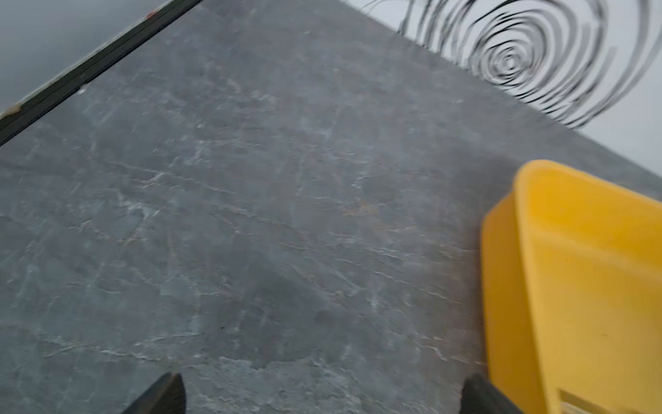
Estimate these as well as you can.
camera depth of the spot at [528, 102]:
501 mm
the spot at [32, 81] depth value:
301 mm
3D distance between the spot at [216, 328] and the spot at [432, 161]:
259 mm
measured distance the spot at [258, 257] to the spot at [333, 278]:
60 mm
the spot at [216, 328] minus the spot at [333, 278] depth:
-40 mm
